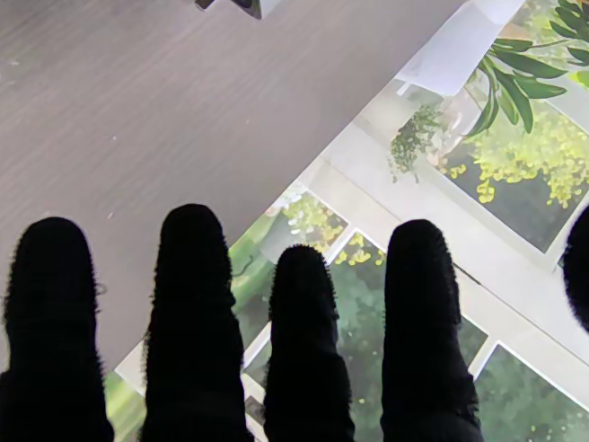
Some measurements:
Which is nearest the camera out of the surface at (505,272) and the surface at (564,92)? the surface at (505,272)
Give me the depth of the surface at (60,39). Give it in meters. ~0.154 m
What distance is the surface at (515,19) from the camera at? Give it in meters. ~0.719 m
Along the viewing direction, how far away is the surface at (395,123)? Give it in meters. ~0.635 m
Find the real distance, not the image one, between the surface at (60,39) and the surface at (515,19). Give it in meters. ~0.727 m
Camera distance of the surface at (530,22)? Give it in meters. ~0.723 m
